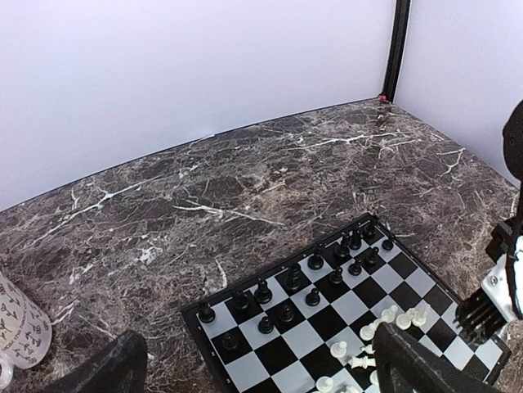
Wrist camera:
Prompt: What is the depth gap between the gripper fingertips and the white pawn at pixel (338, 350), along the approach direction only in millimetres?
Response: 90

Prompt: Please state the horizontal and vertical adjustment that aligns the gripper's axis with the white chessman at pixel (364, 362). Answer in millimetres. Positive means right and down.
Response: [+99, +141]

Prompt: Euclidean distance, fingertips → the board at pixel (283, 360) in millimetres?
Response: 177

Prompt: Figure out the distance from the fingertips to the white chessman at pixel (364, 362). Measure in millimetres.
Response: 188

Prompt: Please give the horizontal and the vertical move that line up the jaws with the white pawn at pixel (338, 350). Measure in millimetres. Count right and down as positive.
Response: [+77, +138]

